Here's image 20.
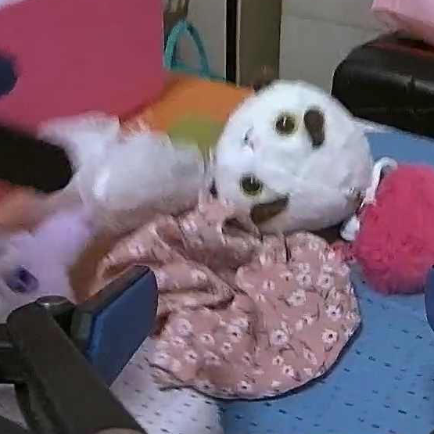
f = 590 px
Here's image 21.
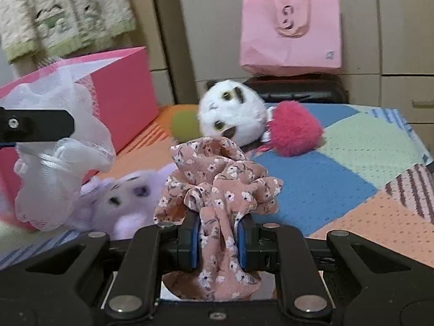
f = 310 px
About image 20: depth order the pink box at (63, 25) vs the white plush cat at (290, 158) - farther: The pink box.
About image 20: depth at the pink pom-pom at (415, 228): 257 millimetres.
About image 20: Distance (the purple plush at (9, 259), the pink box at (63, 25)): 157 millimetres.
